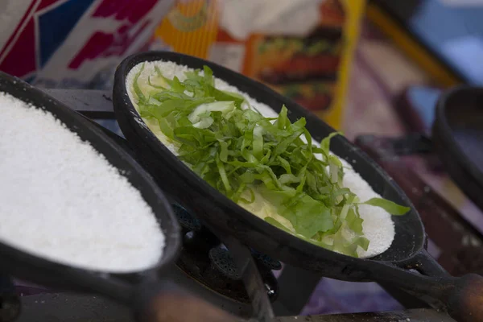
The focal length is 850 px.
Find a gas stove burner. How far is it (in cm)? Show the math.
Location: (218, 261)
Opposite edges: (172, 206), (274, 299)
Size in pixels = √((274 - 172)² + (299 - 206)²) = 138 px
Physical size ≈ 8.2 cm
Distance = focal length · physical size / size in pixels = 850 · 8.2 / 138 = 50.5 cm
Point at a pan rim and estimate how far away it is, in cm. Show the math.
Location: (214, 193)
Opposite edges: (115, 77), (410, 258)
Size in pixels = √((410 - 115)² + (258 - 77)²) = 346 px
Physical size ≈ 18.6 cm
Distance = focal length · physical size / size in pixels = 850 · 18.6 / 346 = 45.7 cm
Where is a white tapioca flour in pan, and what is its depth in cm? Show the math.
Location: (352, 179)
Opposite edges: (133, 68), (394, 232)
Size in pixels = √((394 - 133)² + (232 - 68)²) = 308 px
Physical size ≈ 19.1 cm
Distance = focal length · physical size / size in pixels = 850 · 19.1 / 308 = 52.7 cm
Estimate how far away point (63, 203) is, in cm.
41.0
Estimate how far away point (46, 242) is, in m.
0.39
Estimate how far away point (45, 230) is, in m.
0.39
